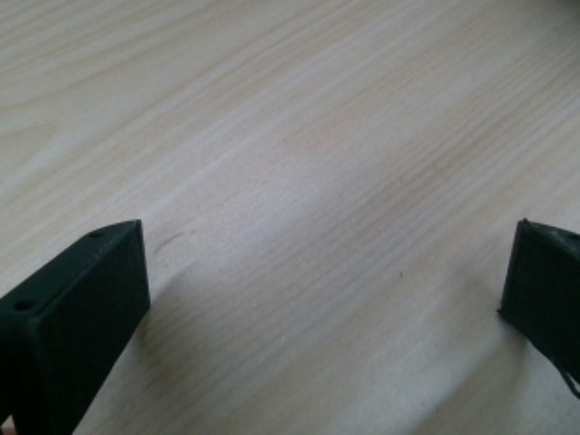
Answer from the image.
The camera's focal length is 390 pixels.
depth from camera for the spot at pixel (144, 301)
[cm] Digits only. 9.4
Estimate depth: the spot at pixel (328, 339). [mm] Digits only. 96
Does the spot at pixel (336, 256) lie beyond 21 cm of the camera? no
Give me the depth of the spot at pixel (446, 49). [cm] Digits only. 14.0
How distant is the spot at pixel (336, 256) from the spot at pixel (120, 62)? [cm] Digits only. 10.5
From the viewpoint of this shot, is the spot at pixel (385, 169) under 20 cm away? yes
